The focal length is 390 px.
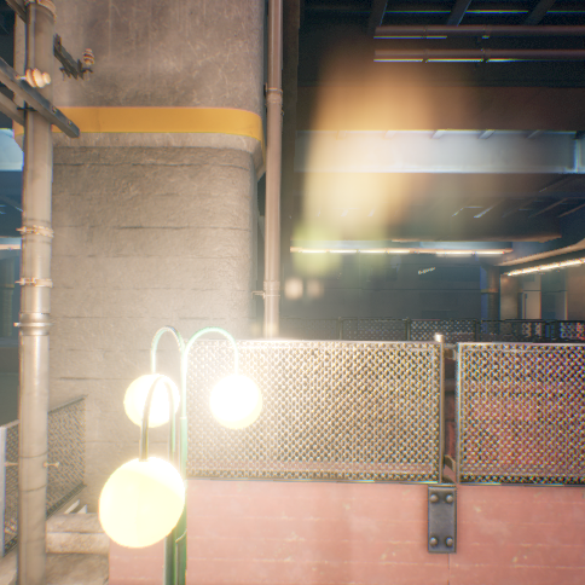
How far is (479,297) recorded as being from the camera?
1868 inches

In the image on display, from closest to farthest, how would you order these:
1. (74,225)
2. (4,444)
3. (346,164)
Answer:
(4,444)
(74,225)
(346,164)

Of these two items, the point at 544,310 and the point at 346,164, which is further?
the point at 544,310

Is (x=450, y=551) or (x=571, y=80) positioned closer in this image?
(x=450, y=551)

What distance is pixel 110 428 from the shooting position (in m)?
4.82

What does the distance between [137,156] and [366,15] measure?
7.39 meters

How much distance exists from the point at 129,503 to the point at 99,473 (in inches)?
174

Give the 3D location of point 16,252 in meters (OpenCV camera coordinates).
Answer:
(-26.47, -3.77, 36.40)

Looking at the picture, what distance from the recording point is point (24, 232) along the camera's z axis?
3.15 metres

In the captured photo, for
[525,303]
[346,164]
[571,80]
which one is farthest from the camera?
[525,303]

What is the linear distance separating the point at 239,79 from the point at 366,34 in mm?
5967

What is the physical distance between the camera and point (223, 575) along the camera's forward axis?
10.8 ft

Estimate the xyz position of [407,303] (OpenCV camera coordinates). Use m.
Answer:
(13.80, 1.54, 46.99)

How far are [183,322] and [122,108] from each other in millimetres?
2842

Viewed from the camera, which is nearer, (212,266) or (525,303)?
(212,266)

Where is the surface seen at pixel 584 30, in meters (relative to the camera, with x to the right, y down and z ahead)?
(6.50, -5.81, 9.19)

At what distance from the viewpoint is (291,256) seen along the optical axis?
47120mm

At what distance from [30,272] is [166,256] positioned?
6.32 feet

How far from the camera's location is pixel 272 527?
10.9 ft

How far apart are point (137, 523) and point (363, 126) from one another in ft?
38.4

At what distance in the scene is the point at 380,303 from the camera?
161 feet

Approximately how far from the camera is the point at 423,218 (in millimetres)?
26152

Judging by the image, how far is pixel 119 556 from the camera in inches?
129
